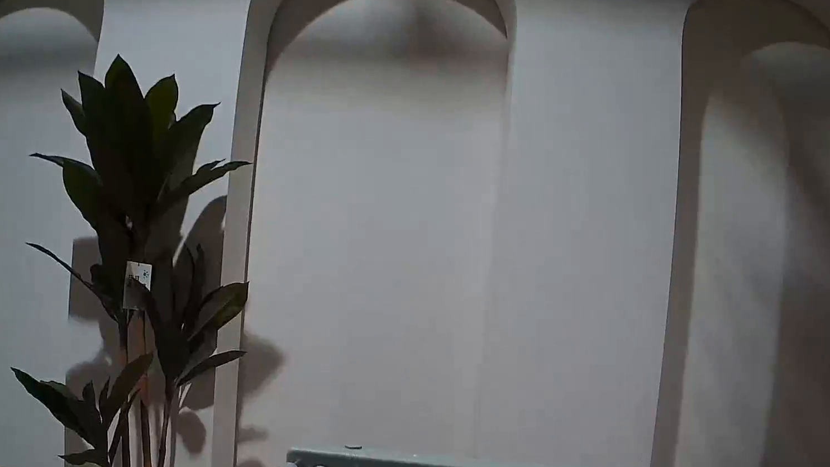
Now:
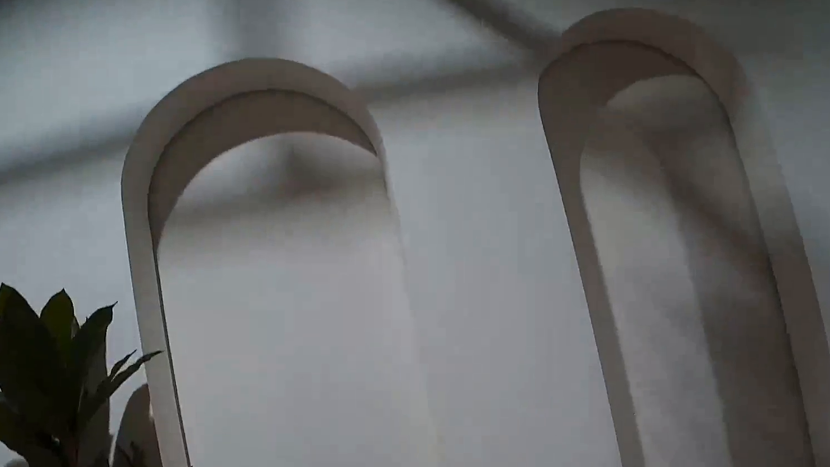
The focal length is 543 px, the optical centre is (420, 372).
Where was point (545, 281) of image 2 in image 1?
[639, 203]
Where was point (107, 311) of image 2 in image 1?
[208, 109]
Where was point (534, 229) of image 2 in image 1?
[643, 148]
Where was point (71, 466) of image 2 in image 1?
[137, 250]
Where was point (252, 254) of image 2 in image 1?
[357, 102]
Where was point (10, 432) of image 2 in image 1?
[89, 203]
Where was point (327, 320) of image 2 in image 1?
[411, 186]
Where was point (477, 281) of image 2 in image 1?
[570, 183]
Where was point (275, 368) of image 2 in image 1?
[349, 219]
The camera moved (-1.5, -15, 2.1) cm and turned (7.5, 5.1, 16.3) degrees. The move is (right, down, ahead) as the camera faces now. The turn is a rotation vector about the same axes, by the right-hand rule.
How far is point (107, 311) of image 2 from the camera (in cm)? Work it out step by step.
In image 1: (208, 109)
Lens distortion: too large to triangulate
Depth ≈ 129.1 cm
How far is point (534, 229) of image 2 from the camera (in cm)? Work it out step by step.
In image 1: (643, 148)
Lens distortion: too large to triangulate
Depth ≈ 159.4 cm
